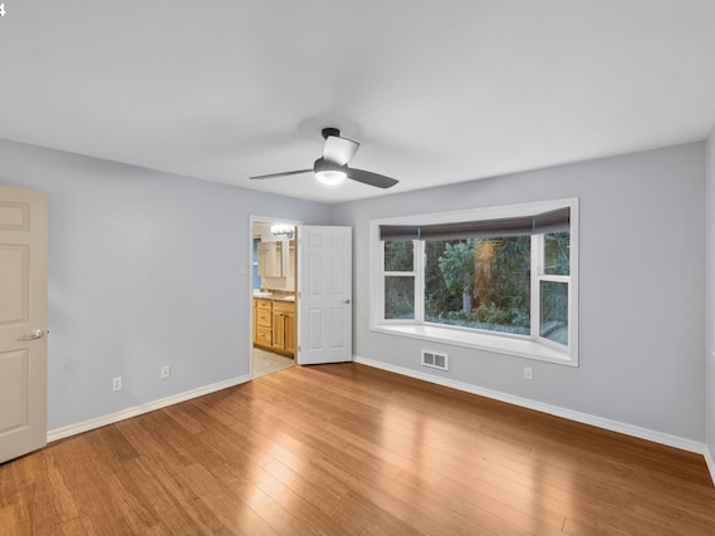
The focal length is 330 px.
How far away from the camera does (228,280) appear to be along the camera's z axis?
13.0 ft

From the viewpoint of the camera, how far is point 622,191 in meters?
2.90

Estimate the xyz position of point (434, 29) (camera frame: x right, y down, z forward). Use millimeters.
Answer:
(311, -973, 1369)

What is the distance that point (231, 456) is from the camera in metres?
2.50

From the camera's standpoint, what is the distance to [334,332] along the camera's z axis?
16.0 feet

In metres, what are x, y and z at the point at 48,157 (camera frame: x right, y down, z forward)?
(-2.52, -0.90, 2.68)

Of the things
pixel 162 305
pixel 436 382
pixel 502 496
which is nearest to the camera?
pixel 502 496

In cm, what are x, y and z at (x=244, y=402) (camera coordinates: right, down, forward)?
(-120, 142, 350)

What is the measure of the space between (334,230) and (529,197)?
8.31ft

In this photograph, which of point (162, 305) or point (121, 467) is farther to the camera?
point (162, 305)

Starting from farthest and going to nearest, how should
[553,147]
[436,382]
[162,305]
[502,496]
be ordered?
[436,382] → [162,305] → [553,147] → [502,496]

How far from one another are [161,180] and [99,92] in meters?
1.65

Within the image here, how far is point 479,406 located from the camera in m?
3.48

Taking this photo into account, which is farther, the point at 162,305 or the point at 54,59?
the point at 162,305

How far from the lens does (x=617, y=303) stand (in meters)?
2.94

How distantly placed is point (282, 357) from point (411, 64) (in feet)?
15.3

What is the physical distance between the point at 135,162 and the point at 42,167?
2.19 ft

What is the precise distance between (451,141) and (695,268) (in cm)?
211

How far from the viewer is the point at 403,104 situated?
79.3 inches

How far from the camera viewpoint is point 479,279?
4.26 metres

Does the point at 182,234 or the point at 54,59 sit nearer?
the point at 54,59

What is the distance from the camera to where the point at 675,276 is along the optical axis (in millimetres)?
2697

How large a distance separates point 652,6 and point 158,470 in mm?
3615
